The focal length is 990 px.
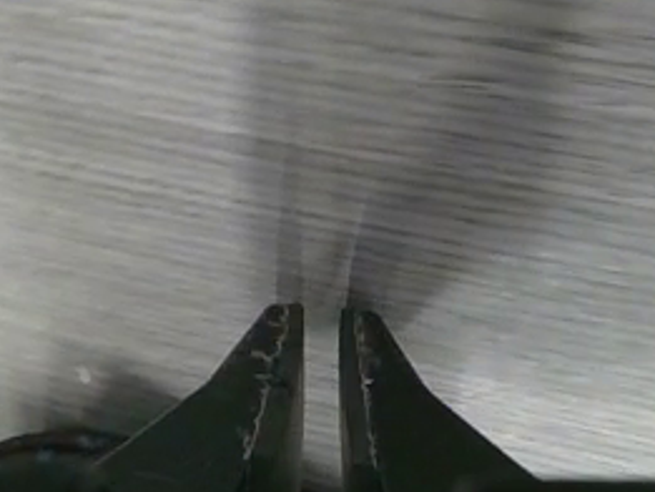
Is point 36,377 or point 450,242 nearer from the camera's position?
point 450,242

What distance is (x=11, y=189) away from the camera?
0.501 ft

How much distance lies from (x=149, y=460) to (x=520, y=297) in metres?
0.069

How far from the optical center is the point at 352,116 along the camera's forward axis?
0.126m

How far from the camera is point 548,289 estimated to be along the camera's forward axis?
13.6 cm

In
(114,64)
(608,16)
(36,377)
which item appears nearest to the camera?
(608,16)

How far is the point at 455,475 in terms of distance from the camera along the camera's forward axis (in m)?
0.082

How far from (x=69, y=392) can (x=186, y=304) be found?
4.1cm

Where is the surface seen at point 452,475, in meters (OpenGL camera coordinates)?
(0.010, -0.019, -0.082)

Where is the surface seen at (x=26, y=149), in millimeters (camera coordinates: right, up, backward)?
(-45, 14, -146)

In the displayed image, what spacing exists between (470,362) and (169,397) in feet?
0.190

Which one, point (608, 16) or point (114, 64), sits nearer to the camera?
point (608, 16)

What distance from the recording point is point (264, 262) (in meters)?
0.148

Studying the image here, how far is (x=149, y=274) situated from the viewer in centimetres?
15.7

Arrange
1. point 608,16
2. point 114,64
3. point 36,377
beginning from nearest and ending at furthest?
point 608,16 < point 114,64 < point 36,377

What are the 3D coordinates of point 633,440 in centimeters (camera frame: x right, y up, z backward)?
(4.7, -3.0, -15.2)

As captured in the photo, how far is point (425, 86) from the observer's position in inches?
4.72

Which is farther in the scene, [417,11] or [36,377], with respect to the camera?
[36,377]

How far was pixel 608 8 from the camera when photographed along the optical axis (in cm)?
10.7

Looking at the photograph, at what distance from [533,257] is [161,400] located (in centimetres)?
7.8

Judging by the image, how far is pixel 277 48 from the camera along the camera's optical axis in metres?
0.122
